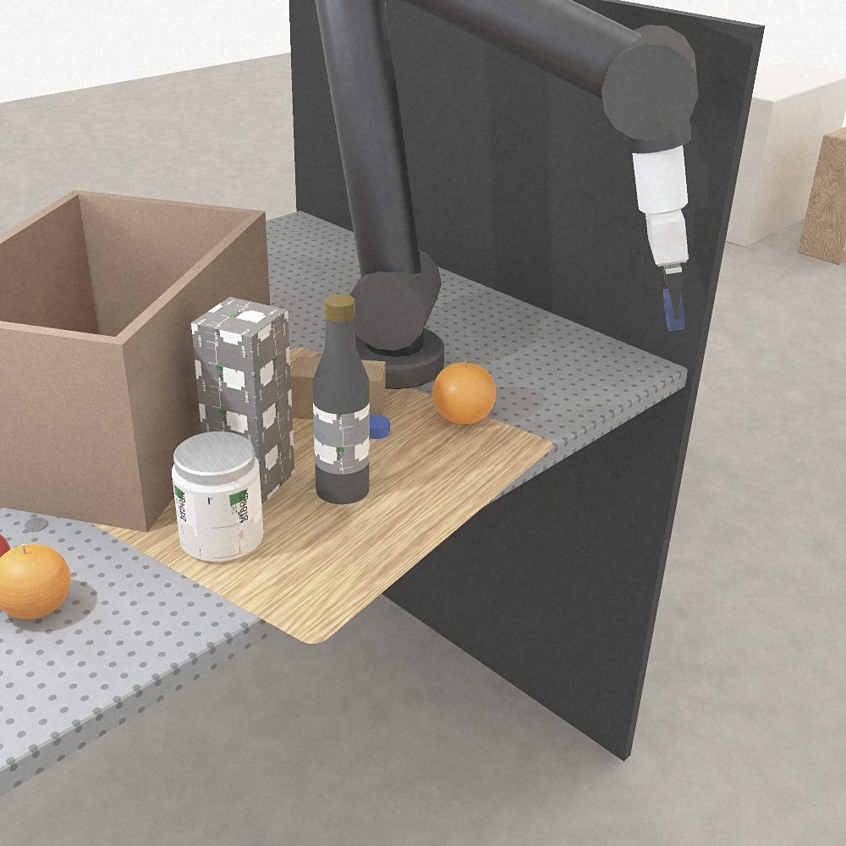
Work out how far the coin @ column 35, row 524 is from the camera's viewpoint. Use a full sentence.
The distance between the lens and the coin @ column 35, row 524 is 1.115 m.
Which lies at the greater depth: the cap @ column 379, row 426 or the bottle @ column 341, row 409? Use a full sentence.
Between the cap @ column 379, row 426 and the bottle @ column 341, row 409, the one lying at greater depth is the cap.
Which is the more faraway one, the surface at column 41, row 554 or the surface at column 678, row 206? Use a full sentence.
Measured from the camera, the farther of the surface at column 41, row 554 and the surface at column 678, row 206 is the surface at column 678, row 206.
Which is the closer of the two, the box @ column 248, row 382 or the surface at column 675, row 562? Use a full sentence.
Comparing the box @ column 248, row 382 and the surface at column 675, row 562, the smaller distance from the camera belongs to the box @ column 248, row 382.
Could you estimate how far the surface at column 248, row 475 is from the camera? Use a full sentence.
In this image, the depth of the surface at column 248, row 475 is roughly 1.042 m.
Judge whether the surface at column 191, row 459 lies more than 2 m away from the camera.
No
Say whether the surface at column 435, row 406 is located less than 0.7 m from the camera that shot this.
No
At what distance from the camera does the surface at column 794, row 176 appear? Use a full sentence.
The depth at the surface at column 794, row 176 is 4.024 m.
